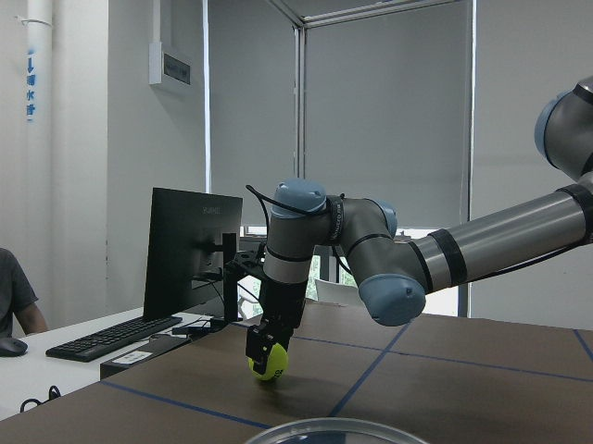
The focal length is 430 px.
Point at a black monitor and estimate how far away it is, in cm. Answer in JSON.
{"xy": [190, 221], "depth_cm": 114.2}
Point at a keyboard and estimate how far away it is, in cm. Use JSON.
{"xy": [85, 349], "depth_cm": 114.6}
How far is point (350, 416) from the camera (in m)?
0.617
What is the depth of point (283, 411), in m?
0.634
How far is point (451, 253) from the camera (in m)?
0.536
